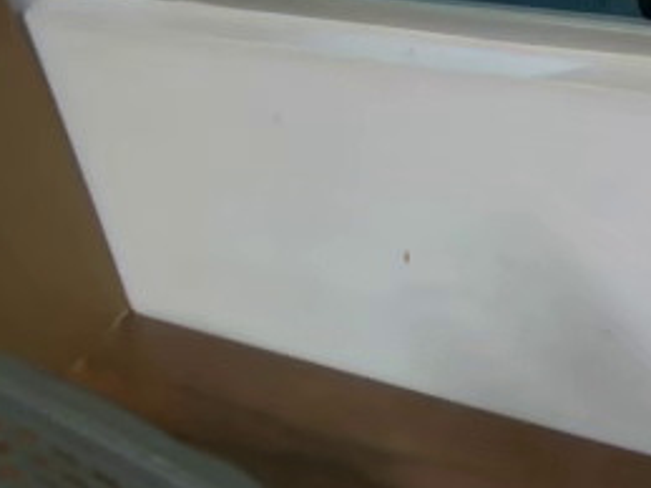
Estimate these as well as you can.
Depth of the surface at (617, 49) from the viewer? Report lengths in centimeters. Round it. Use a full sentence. The estimated depth of the surface at (617, 49) from the camera is 52 centimeters.
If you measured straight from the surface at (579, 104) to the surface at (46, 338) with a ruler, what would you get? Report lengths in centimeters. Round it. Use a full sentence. In the real scene, the surface at (579, 104) and the surface at (46, 338) are separated by 58 centimeters, point to point.
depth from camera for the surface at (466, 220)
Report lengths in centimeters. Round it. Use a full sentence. The camera sees the surface at (466, 220) at a depth of 65 centimeters.
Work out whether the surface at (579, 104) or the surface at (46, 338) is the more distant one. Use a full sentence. Comparing the surface at (46, 338) and the surface at (579, 104), the more distant object is the surface at (46, 338).
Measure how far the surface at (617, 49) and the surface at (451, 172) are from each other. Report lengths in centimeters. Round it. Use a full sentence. As the crow flies, the surface at (617, 49) to the surface at (451, 172) is 16 centimeters.
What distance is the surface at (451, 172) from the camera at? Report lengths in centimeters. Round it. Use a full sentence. By my estimate, the surface at (451, 172) is 63 centimeters from the camera.
